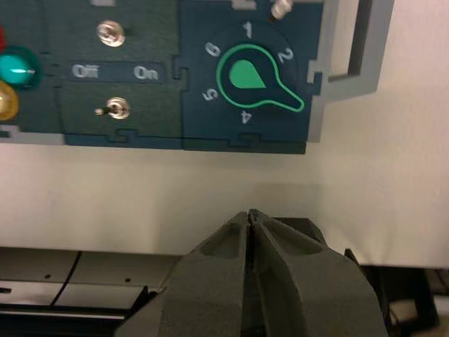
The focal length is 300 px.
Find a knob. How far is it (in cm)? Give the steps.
Location: (249, 76)
Edges: (259, 106), (263, 48)
Span in the image = sqrt((263 - 259)**2 + (106 - 48)**2) = 58 px
Real span ~ 3.8 cm
Distance = focal length * real span / span in the image = 300 * 3.8 / 58 = 19.7 cm
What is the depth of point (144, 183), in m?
0.351
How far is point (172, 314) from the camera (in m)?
0.069
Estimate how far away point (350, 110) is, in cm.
30.9
